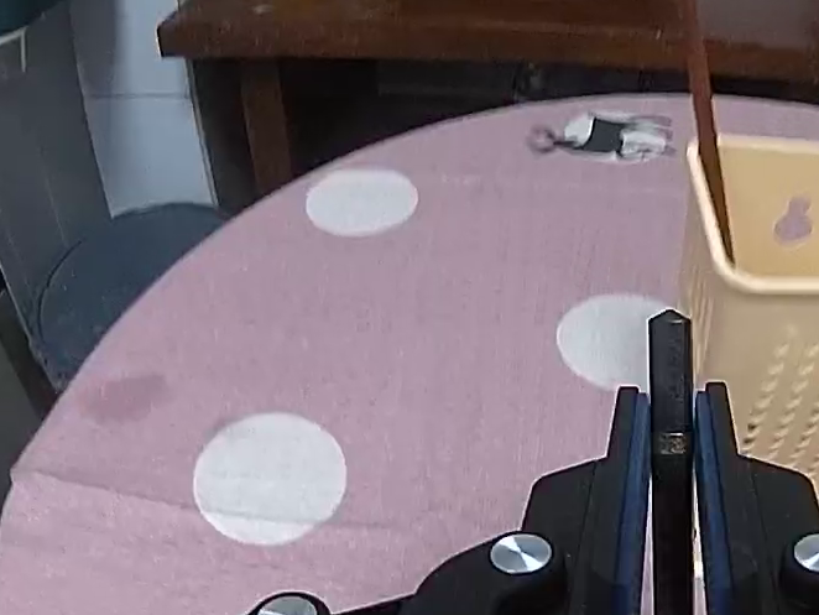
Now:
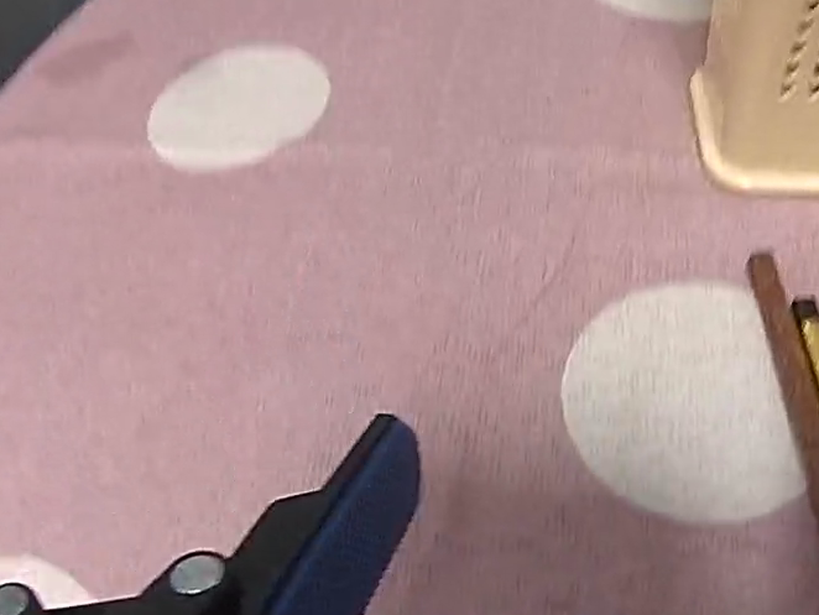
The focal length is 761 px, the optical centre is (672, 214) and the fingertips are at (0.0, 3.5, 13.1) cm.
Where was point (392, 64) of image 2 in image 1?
[396, 441]
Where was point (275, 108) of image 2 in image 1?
[301, 486]
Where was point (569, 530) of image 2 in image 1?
out of view
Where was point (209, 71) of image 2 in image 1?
[240, 435]
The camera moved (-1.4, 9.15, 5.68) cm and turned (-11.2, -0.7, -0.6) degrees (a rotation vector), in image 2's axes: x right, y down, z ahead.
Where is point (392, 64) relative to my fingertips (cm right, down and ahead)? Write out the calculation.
Same point in image 1: (396, 441)
Lens distortion: too large to triangulate
Depth ≈ 25.8 cm
Right of the camera ≈ -10.1 cm
Down from the camera ≈ -5.4 cm
Offset = (right, down, depth) − fingertips = (-10.1, -5.4, 25.8) − (0.0, 3.5, 13.1) = (-10.1, -8.9, 12.7) cm
Between the fingers? no
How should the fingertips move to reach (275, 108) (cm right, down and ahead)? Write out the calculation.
Same point in image 1: (301, 486)
Lens distortion: too large to triangulate
Depth ≈ 23.4 cm
Right of the camera ≈ -13.6 cm
Down from the camera ≈ -3.7 cm
Offset = (right, down, depth) − fingertips = (-13.6, -3.7, 23.4) − (0.0, 3.5, 13.1) = (-13.6, -7.2, 10.3) cm
Between the fingers? no
